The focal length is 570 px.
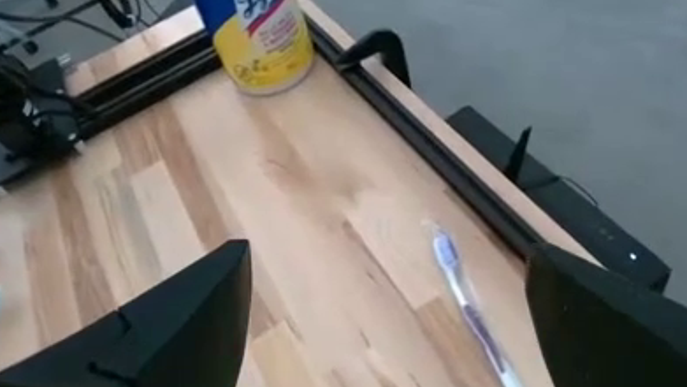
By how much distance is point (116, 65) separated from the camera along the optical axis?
2.597ft

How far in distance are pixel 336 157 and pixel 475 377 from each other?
26.1cm

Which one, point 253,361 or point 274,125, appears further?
point 274,125

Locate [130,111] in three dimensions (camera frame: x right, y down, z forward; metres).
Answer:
(-0.271, -0.105, 0.719)

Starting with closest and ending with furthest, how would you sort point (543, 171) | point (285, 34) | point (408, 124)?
point (408, 124) < point (285, 34) < point (543, 171)

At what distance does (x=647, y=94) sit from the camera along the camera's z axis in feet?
5.447

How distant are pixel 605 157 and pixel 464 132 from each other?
0.758 meters

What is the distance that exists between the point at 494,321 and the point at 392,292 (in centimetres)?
8.5

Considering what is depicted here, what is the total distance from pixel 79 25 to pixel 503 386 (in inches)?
106.78

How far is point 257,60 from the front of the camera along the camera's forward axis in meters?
0.636

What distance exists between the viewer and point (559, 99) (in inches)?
68.19

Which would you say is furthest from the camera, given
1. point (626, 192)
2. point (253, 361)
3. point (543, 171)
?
point (626, 192)

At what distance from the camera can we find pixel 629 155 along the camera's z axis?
60.83 inches

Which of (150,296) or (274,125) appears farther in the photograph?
(274,125)

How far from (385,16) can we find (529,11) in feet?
1.758

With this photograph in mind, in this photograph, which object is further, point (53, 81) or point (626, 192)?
point (626, 192)

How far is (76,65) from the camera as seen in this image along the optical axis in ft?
2.674

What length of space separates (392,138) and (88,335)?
0.530 metres

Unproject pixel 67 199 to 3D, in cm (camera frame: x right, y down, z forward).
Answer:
(-31.7, 0.7, 65.0)

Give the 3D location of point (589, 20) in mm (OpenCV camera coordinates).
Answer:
(836, -589, 1921)

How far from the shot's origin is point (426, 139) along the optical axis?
0.563m

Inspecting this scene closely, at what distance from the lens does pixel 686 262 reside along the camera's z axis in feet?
4.353

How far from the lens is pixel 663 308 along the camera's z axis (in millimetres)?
78
